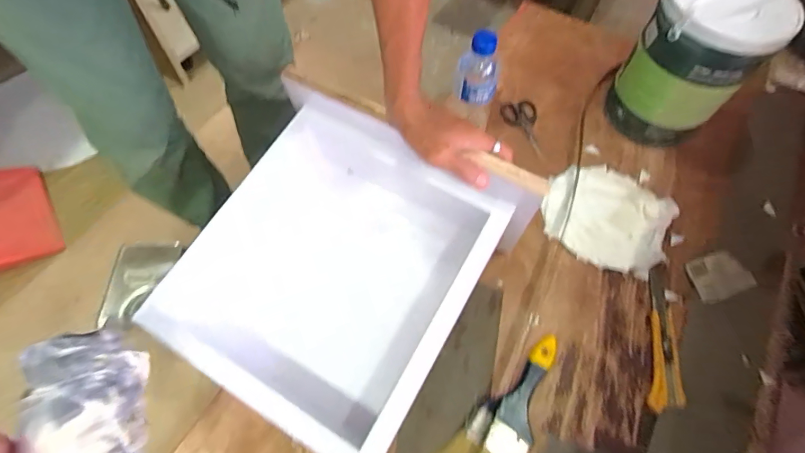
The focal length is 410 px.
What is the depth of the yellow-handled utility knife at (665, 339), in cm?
55.3
